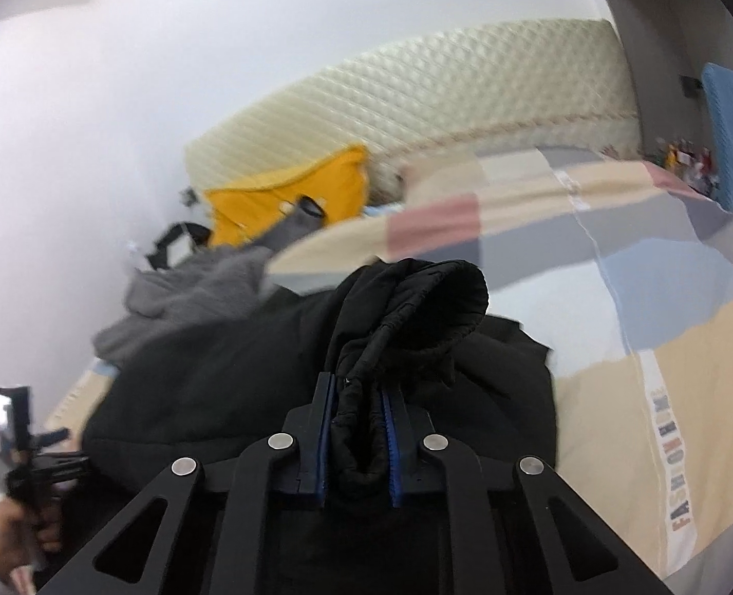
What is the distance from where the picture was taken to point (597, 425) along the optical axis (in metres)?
0.209

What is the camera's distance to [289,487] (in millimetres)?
61

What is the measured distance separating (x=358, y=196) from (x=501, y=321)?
68.0 centimetres

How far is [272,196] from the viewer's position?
97.4 cm

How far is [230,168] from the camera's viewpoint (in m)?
1.087

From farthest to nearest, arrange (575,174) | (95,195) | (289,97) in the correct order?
1. (95,195)
2. (289,97)
3. (575,174)

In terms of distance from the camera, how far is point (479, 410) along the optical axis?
0.174 meters

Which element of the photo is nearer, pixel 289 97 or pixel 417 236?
pixel 417 236

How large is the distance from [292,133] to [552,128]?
862 millimetres

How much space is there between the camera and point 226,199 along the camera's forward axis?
1.034m

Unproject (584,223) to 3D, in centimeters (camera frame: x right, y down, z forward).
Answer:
(36.8, -12.5, 42.9)

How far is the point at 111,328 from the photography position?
66.6 centimetres

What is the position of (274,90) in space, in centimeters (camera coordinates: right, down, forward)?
(-33.7, -78.4, 96.8)

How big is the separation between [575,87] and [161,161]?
180.1 cm

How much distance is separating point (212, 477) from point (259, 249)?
768 mm

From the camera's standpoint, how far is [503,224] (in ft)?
1.711

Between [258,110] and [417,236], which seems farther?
[258,110]

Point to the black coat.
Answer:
(263,363)
